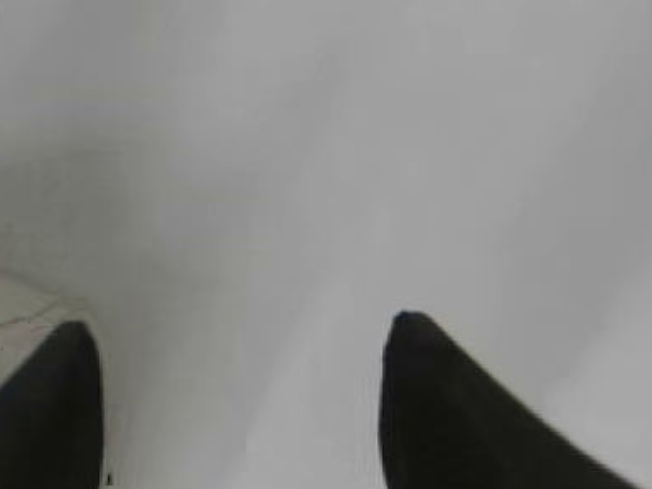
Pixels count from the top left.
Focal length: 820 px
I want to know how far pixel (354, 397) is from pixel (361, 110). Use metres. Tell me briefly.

Close to 0.097 m.

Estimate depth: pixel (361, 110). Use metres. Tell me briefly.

0.275 m, roughly.

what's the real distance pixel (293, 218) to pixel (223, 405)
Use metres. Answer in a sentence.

It's about 0.072 m.

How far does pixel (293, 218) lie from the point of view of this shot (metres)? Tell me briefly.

0.281 m.

